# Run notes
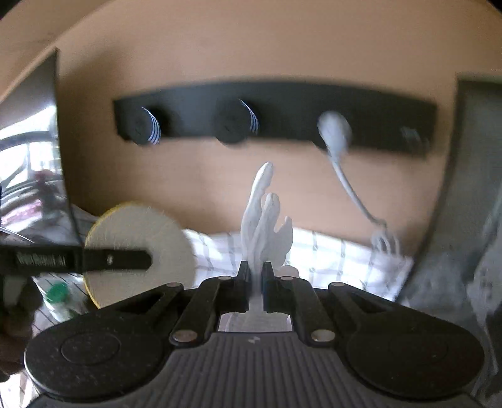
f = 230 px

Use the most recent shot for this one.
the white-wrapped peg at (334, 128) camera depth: 0.23 m
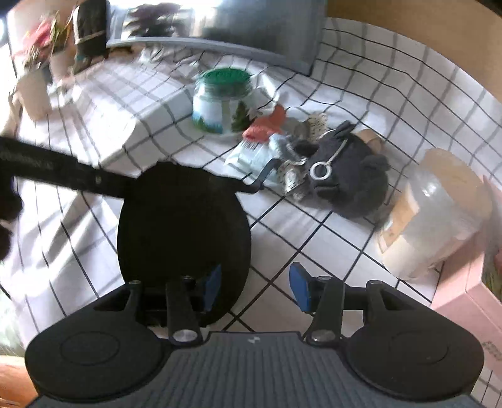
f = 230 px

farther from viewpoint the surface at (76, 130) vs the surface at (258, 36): The surface at (76, 130)
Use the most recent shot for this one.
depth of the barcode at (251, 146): 0.27 m
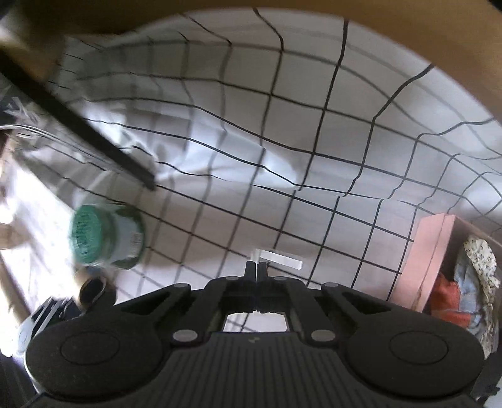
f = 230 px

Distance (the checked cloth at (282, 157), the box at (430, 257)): 0.17 m
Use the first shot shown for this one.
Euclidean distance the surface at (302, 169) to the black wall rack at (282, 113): 0.09 m
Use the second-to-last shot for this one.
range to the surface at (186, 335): 0.05 m
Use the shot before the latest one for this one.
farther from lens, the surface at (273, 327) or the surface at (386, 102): The surface at (386, 102)
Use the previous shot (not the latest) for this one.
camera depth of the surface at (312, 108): 0.32 m
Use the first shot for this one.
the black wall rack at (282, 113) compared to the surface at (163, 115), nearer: The black wall rack at (282, 113)
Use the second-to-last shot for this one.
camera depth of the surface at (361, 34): 0.25 m
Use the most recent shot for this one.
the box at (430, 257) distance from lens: 0.18 m
